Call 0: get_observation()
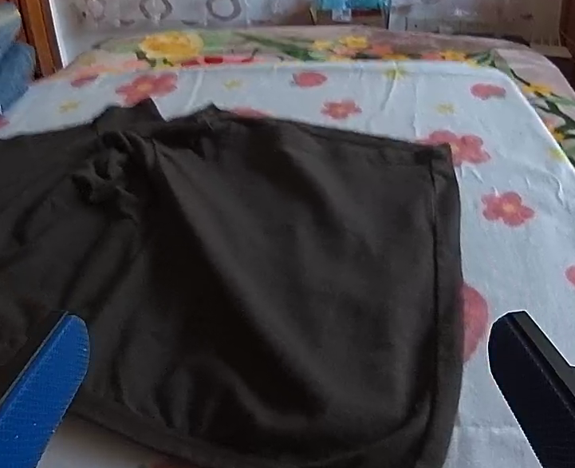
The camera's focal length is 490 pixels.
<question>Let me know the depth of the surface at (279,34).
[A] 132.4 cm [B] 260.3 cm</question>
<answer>[A]</answer>
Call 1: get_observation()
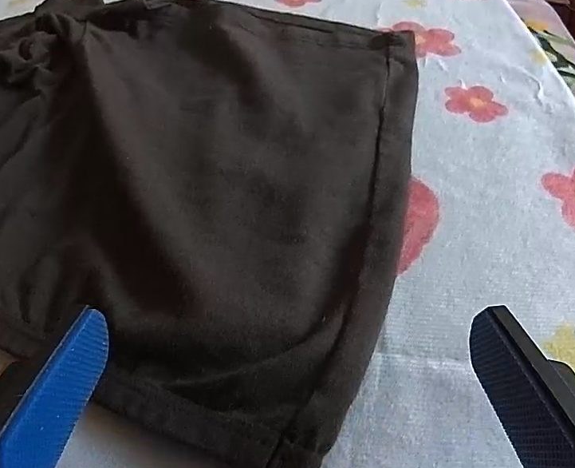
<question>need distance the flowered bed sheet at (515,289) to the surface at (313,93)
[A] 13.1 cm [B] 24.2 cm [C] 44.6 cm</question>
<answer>[A]</answer>
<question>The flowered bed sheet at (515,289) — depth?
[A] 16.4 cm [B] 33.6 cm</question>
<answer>[A]</answer>
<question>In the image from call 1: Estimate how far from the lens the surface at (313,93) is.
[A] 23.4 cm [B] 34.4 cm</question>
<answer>[A]</answer>
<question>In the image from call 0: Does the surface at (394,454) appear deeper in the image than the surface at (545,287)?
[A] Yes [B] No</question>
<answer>[B]</answer>
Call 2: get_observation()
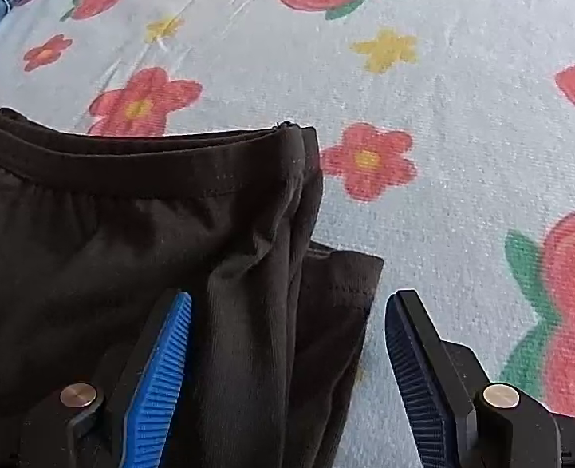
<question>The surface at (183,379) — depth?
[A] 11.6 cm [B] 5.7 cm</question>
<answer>[A]</answer>
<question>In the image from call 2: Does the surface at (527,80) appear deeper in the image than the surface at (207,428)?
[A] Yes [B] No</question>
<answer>[A]</answer>
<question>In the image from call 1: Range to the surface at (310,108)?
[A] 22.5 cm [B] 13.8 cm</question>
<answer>[A]</answer>
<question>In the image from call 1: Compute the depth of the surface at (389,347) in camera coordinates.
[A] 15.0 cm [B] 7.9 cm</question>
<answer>[A]</answer>
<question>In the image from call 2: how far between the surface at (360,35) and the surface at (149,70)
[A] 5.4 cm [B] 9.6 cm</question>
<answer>[B]</answer>
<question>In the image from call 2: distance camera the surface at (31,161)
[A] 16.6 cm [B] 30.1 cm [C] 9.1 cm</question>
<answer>[A]</answer>
